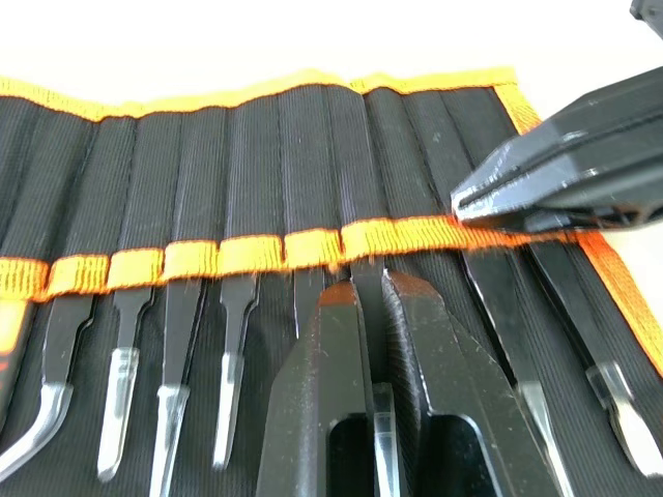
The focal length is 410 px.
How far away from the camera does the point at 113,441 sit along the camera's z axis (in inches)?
3.54

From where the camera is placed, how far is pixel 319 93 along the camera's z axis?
138 mm

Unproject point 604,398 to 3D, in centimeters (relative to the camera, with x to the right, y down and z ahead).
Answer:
(6.4, 3.5, 9.4)

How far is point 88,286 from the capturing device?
10.6 centimetres

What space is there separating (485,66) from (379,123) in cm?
6.5

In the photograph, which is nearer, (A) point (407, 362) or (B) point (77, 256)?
(A) point (407, 362)

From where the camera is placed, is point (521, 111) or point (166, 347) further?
point (521, 111)

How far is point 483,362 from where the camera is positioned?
0.064 m

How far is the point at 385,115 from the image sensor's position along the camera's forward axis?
139mm

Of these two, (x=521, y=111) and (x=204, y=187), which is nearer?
(x=204, y=187)

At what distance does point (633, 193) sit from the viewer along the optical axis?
9.1 centimetres

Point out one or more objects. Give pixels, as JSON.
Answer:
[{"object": "orange band", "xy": [249, 253]}]

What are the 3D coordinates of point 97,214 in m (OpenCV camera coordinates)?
(-0.070, -0.010, 0.120)

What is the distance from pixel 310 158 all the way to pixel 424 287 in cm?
5.7

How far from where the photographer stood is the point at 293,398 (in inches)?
2.41

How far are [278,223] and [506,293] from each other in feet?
0.208

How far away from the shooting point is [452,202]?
116mm

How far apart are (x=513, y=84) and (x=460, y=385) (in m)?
0.141
